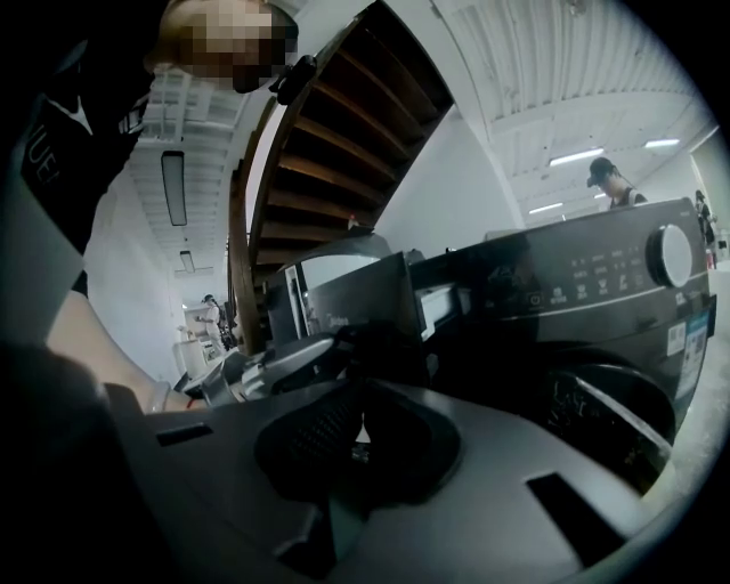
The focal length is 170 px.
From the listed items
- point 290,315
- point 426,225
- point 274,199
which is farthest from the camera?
point 426,225

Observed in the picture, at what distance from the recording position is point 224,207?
192.1cm

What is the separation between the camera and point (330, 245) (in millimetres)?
648

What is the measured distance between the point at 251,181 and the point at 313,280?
50.95 inches

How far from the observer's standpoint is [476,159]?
3.968 ft

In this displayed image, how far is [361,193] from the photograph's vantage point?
149.9 cm

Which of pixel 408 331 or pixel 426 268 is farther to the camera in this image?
pixel 426 268

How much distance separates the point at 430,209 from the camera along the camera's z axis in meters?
1.567

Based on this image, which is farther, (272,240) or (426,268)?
(272,240)

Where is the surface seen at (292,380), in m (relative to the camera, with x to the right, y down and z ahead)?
(-0.073, 0.086, 0.153)

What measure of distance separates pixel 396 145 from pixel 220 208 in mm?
2507

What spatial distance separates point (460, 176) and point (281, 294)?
182.2 centimetres

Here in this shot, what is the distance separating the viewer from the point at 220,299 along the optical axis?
4277mm

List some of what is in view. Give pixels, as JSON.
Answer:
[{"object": "big circular door", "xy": [605, 423]}, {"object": "round silvery dial", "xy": [673, 254]}]

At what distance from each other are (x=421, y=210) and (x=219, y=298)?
572.1 cm

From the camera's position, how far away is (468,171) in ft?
4.198

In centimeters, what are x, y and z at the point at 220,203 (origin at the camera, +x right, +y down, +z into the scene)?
(-206.4, -130.2, 184.9)

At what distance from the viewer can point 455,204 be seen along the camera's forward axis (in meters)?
1.424
